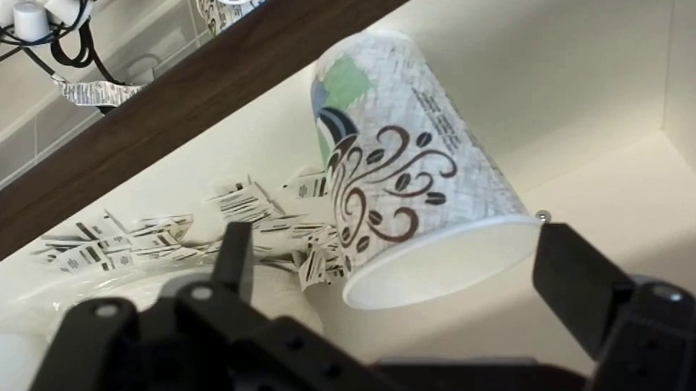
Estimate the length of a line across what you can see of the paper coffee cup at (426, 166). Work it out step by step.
Actual size ≈ 12.3 cm
Edge pixels: (406, 37), (447, 293)
Apparent size = √((447 - 406)² + (293 - 37)²) = 259 px
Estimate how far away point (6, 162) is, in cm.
103.4
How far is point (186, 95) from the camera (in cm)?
30.5
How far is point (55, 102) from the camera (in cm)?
100.8
